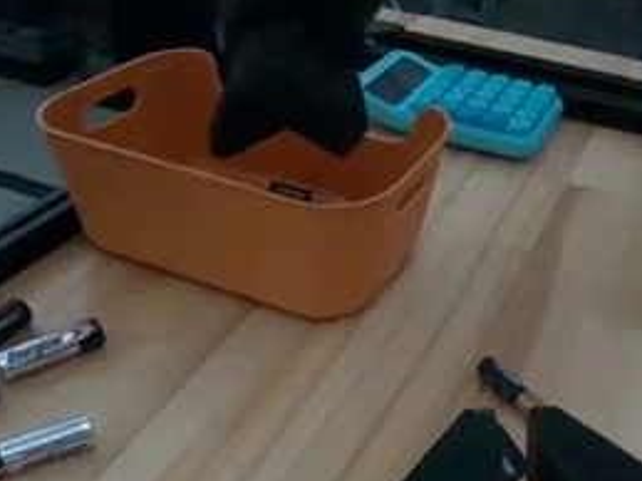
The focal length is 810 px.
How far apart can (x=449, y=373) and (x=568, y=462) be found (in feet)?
1.045

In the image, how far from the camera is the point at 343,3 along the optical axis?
1.294 feet

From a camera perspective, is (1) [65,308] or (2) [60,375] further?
(1) [65,308]

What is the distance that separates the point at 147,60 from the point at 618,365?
13.11 inches

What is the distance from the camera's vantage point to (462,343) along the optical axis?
1.357 ft

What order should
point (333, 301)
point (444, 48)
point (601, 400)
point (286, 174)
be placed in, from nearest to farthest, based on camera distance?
1. point (601, 400)
2. point (333, 301)
3. point (286, 174)
4. point (444, 48)

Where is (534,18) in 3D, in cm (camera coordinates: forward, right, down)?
(333.7, 89.3, -92.3)

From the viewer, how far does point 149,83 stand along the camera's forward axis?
0.522 metres

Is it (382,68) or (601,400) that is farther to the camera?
(382,68)

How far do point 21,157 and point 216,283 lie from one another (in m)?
2.125

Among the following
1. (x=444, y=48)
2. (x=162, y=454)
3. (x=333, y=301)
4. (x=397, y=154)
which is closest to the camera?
(x=162, y=454)

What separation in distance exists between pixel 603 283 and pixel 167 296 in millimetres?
249

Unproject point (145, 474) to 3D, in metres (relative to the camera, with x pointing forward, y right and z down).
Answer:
(0.341, -0.073, 0.098)

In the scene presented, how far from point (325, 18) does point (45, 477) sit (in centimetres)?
24.2

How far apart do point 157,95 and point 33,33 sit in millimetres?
2431

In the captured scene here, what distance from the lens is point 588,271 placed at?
47.1 cm

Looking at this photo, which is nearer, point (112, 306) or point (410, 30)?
point (112, 306)

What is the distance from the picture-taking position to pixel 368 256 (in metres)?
0.408

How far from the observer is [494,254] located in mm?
486

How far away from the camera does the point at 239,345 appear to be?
1.353 feet

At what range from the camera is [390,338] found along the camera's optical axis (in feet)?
1.370

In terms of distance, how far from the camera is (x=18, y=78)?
2.878 meters

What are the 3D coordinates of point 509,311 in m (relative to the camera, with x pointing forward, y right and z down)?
(0.437, 0.105, 0.039)
